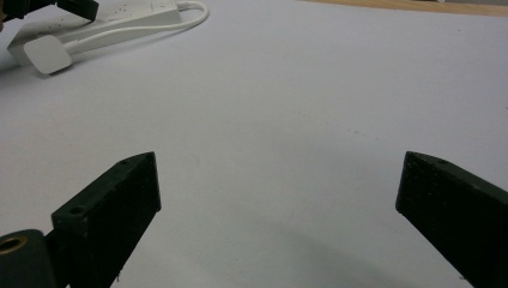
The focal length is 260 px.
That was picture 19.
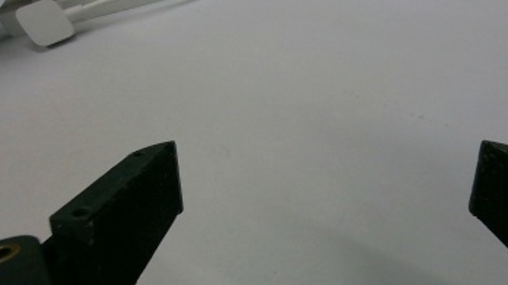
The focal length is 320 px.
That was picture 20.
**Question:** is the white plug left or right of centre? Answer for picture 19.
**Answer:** left

